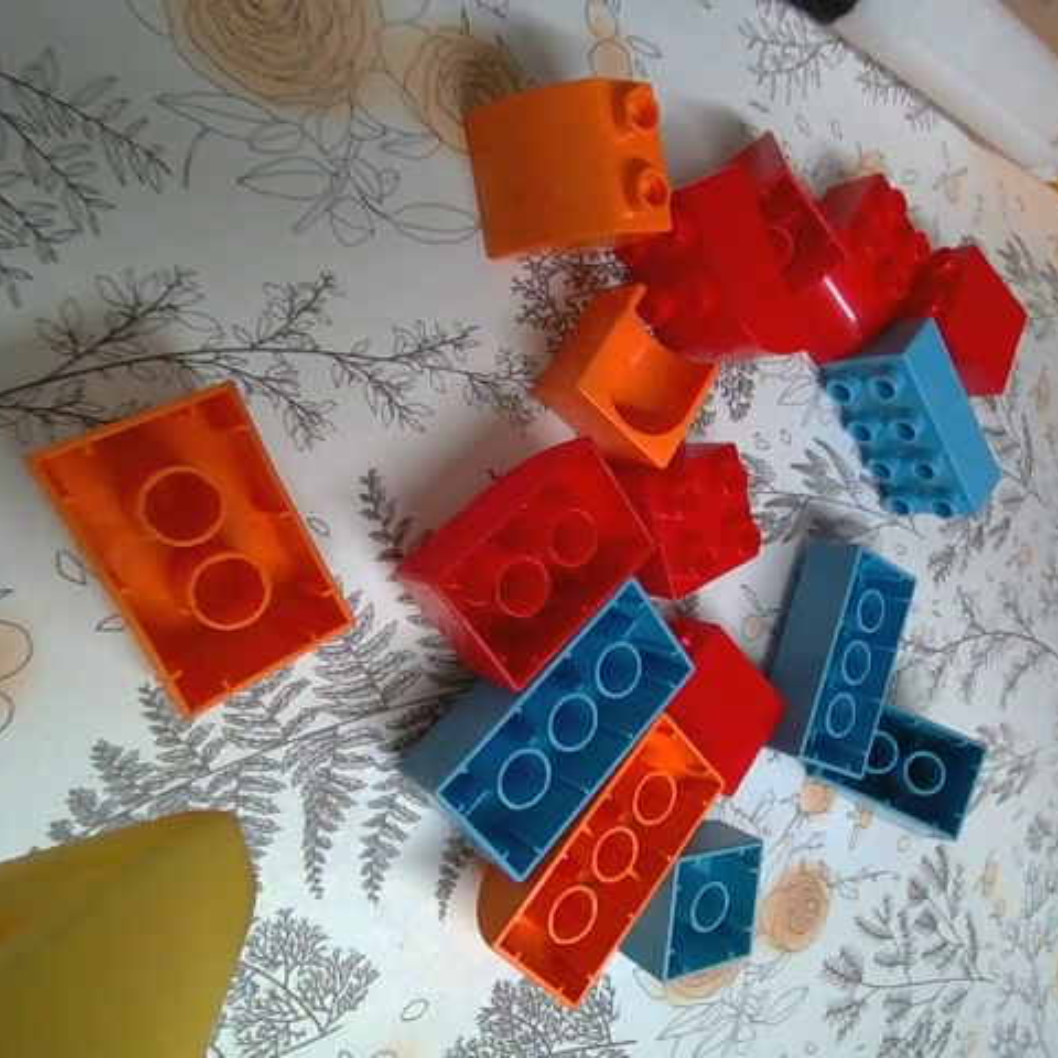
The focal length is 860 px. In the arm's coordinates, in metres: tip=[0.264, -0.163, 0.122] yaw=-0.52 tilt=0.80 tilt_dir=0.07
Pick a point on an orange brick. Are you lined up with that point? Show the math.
Orange brick: pixel (173, 497)
Spot straight below the gripper: (327, 686)
Gap right in the image ≈ -0.030 m
Gap up in the image ≈ 0.039 m
Image right, in the arm's axes = (cos(yaw), sin(yaw)) = (cos(-0.52), sin(-0.52)) = (0.868, -0.497)
Image up, in the arm's axes = (-sin(yaw), cos(yaw)) = (0.497, 0.868)
Move = gap right · image right + gap up · image up = -0.030 · (0.868, -0.497) + 0.039 · (0.497, 0.868) = (-0.007, 0.049) m
New position = tip + move = (0.264, -0.163) + (-0.007, 0.049) = (0.257, -0.114) m
Length of the move = √((-0.007)² + 0.049²) = 0.049 m
Lined up (within 0.02 m)? 0.049 ≥ 0.02, so no
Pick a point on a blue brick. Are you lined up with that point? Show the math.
Blue brick: pixel (902, 397)
Spot straight below the gripper: (327, 686)
Gap right in the image ≈ 0.161 m
Gap up in the image ≈ 0.065 m
Image right, in the arm's axes = (cos(yaw), sin(yaw)) = (cos(-0.52), sin(-0.52)) = (0.868, -0.497)
Image up, in the arm's axes = (-sin(yaw), cos(yaw)) = (0.497, 0.868)
Move = gap right · image right + gap up · image up = 0.161 · (0.868, -0.497) + 0.065 · (0.497, 0.868) = (0.172, -0.024) m
New position = tip + move = (0.264, -0.163) + (0.172, -0.024) = (0.436, -0.187) m
Length of the move = √(0.172² + (-0.024)²) = 0.174 m
Lined up (within 0.02 m)? 0.174 ≥ 0.02, so no
